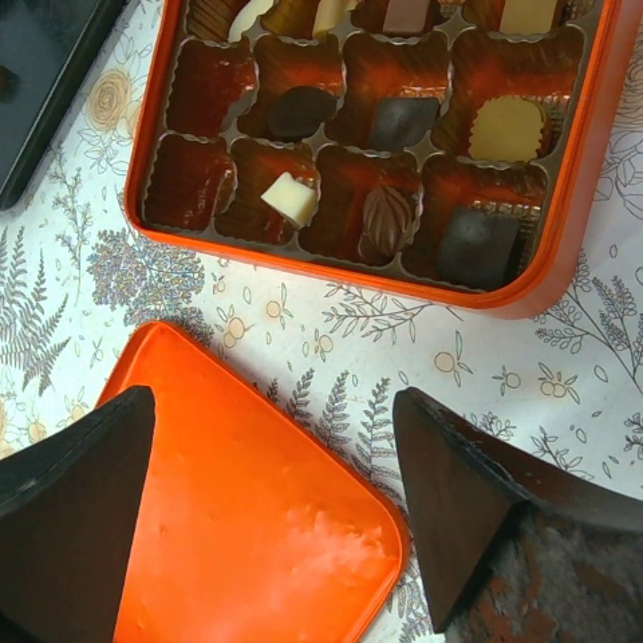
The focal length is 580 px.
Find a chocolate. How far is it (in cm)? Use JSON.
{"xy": [304, 107], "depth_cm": 25.2}
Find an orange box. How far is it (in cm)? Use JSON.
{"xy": [209, 154], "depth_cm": 27.4}
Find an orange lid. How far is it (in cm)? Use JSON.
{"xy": [268, 555], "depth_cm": 27.7}
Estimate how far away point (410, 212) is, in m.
0.235
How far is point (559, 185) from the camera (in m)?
0.170
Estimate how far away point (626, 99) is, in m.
0.209
